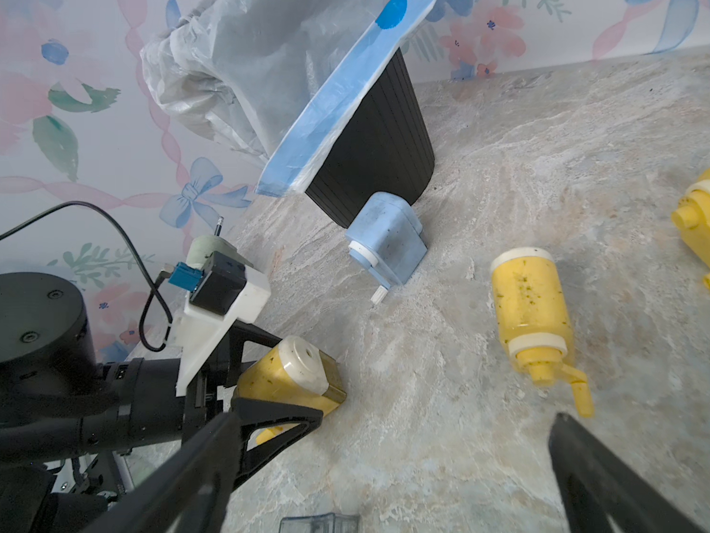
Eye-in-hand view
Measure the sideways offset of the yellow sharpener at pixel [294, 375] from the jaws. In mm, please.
Left 92 millimetres

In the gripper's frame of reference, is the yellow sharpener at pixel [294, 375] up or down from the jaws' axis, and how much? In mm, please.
Down 126 millimetres

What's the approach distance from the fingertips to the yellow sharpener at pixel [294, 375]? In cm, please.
13.7 centimetres

